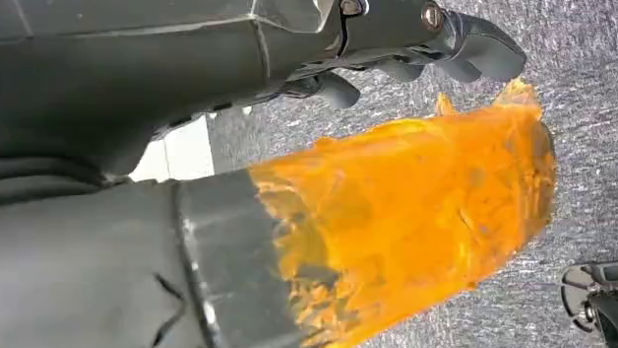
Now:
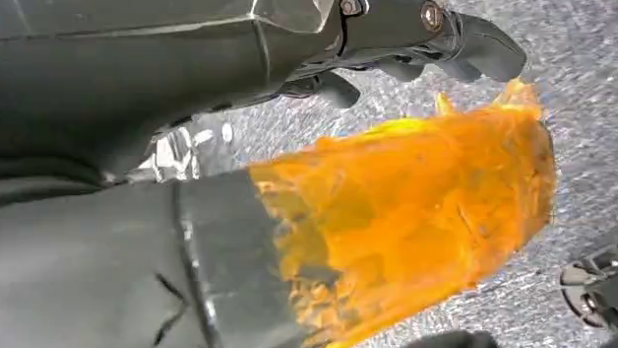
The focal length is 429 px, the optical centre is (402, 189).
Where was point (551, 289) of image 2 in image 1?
[550, 281]
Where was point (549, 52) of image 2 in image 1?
out of view
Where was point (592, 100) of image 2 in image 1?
out of view
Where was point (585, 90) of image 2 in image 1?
out of view
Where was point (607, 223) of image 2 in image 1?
out of view
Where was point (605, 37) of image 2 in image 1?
out of view
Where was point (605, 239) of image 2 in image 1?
out of view
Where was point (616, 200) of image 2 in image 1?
out of view
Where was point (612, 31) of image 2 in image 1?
out of view
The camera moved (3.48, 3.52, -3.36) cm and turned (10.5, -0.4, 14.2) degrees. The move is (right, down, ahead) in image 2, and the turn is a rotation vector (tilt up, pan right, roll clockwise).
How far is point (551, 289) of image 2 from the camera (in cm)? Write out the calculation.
Same point in image 1: (550, 281)
Lens distortion: small
Without the rotation = (550, 281) rotated by (-10.5, 0.4, -14.2) degrees = (590, 324)
Parallax in x = 590 - 551 = 39 px
Pixels from centre = 590 - 402 = 188 px
Depth = (focal length * move right - pixels from centre * move ahead) / parallax = (429 * 3.48 - 188 * (-3.36)) / 39 = (1492.92 - (-631.68)) / 39 = 2124.6 / 39 = 54.5 cm
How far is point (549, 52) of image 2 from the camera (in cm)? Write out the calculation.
Same point in image 1: out of view, so can't triangulate
Depth by eye ~ 51.7 cm
